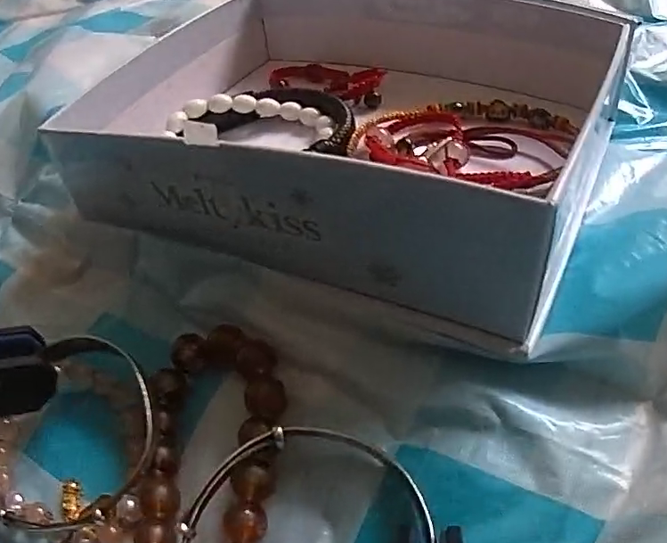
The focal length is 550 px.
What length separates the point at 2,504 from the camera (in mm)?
139

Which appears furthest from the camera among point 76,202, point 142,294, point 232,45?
point 232,45

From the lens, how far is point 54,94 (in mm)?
252

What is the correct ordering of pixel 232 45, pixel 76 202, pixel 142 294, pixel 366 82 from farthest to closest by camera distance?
pixel 232 45 > pixel 366 82 > pixel 76 202 > pixel 142 294

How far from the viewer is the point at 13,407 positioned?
142 mm

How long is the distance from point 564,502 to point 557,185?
2.91 inches

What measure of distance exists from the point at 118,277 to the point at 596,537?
0.171 metres

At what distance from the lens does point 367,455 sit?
13.2 centimetres

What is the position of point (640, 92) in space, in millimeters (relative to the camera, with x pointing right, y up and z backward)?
(136, 93, -221)

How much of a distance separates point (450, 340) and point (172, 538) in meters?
0.090

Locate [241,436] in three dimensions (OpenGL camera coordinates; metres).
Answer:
(-0.025, -0.043, -0.142)

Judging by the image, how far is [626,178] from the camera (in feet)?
0.588

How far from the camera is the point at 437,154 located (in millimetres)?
186

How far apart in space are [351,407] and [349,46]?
7.36 inches

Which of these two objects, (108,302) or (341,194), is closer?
(341,194)

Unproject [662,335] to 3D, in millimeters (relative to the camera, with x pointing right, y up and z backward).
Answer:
(87, -14, -127)

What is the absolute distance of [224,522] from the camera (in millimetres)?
127

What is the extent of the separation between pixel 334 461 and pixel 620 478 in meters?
0.073

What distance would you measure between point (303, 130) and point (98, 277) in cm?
9.7

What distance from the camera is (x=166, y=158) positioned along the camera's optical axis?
15.2 centimetres

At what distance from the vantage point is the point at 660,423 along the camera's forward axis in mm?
123

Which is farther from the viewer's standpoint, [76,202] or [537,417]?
[76,202]

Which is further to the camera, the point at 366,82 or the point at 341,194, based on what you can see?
the point at 366,82
